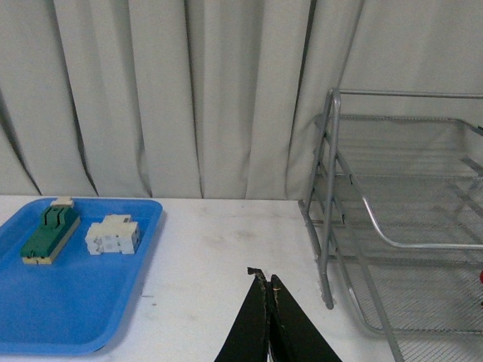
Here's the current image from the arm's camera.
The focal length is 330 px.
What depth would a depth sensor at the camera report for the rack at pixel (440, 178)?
23.4 inches
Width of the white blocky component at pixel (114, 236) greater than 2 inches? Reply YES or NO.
YES
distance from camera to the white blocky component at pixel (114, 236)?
21.3 inches
